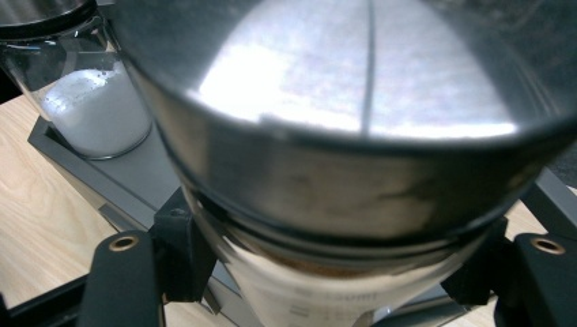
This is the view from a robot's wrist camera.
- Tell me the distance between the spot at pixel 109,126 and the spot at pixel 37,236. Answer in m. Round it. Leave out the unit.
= 0.20
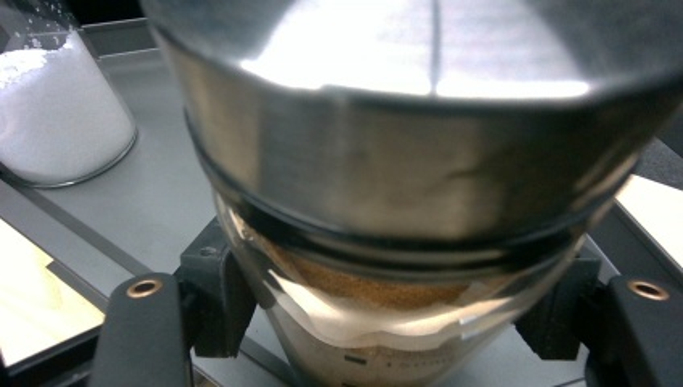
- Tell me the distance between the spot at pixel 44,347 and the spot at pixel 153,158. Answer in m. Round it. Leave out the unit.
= 0.16
